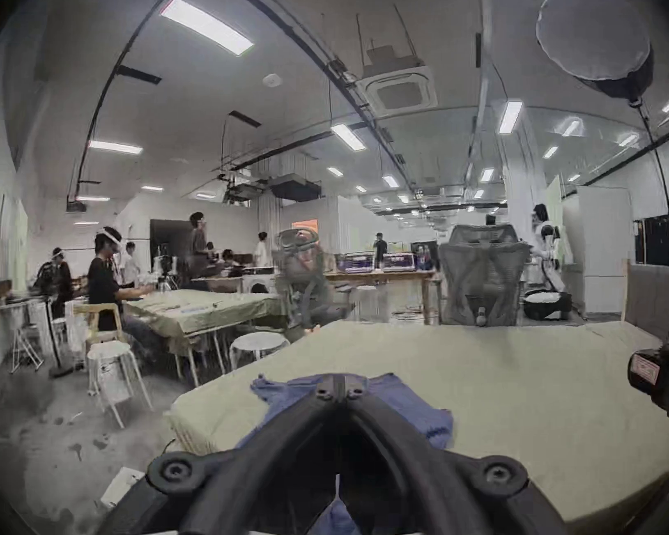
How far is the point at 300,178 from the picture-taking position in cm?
678.6

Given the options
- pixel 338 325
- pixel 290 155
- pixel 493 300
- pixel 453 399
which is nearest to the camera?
pixel 453 399

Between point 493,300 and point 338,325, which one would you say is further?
point 338,325

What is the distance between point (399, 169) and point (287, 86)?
4.174 m

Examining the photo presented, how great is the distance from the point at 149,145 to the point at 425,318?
7918 millimetres

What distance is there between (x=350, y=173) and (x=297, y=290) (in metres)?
7.022

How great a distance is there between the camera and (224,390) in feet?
2.108

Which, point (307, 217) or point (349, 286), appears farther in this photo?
point (307, 217)

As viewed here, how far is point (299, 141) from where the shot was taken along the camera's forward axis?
16.142ft

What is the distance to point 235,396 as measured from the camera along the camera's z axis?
61.2cm

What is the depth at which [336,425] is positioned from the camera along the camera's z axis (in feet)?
0.277

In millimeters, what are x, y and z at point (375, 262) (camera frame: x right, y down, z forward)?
(431, -49, 2432)

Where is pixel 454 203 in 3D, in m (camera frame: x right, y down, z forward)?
(4.187, -2.308, 7.369)

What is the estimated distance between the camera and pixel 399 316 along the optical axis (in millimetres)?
3356

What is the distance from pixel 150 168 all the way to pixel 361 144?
6042mm

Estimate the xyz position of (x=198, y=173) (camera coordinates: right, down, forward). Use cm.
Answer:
(-444.0, -312.6, 647.1)

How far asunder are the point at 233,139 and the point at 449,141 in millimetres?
6573

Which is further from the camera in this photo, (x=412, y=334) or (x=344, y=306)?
(x=344, y=306)

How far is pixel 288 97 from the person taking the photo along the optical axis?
14.879ft

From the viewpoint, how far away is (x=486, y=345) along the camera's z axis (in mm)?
873

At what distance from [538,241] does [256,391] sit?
3.444 metres

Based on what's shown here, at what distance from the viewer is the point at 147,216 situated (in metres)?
4.913

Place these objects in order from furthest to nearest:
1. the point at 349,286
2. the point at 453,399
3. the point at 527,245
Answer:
the point at 349,286
the point at 527,245
the point at 453,399
